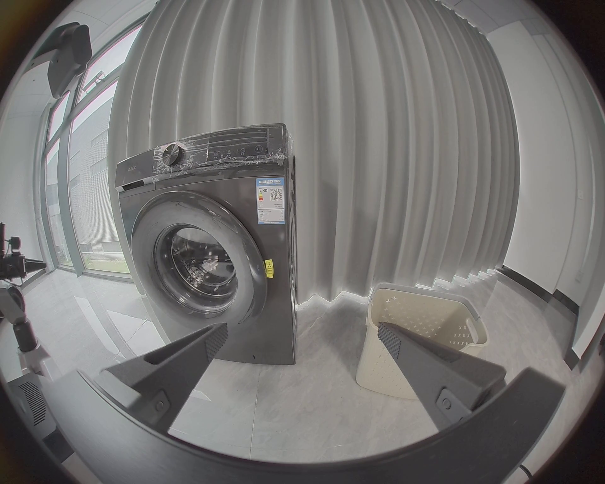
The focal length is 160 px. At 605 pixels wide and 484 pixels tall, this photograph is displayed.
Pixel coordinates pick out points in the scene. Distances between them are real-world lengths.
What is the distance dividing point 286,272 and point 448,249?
119.3cm

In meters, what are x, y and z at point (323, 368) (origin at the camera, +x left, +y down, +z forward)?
(-0.085, 0.528, 0.572)

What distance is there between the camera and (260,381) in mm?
510

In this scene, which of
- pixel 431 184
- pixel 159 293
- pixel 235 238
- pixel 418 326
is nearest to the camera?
pixel 235 238

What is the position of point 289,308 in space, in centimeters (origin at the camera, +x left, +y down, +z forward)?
(4.0, 20.4, 47.3)

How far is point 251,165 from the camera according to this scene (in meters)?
0.34

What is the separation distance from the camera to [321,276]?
968 millimetres

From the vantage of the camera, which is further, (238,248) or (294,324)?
(294,324)

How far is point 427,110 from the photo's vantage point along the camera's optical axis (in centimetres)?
63.3

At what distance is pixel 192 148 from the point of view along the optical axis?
323 millimetres

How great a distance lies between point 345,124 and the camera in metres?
0.67

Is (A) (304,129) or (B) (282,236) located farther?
(A) (304,129)

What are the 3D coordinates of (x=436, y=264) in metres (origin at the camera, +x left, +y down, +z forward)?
(-0.952, 0.166, 0.962)

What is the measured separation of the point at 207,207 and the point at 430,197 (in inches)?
43.56

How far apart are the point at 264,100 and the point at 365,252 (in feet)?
3.21

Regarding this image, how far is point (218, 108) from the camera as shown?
0.63 m

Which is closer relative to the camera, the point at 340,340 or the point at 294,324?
the point at 294,324

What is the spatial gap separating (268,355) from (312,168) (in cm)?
86.0

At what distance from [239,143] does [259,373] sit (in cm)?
79.4

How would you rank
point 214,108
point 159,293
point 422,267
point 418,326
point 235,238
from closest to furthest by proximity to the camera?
point 235,238 < point 159,293 < point 418,326 < point 214,108 < point 422,267

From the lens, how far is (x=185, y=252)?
0.48 metres

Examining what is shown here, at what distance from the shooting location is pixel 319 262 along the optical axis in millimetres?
941

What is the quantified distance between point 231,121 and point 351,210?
2.610ft
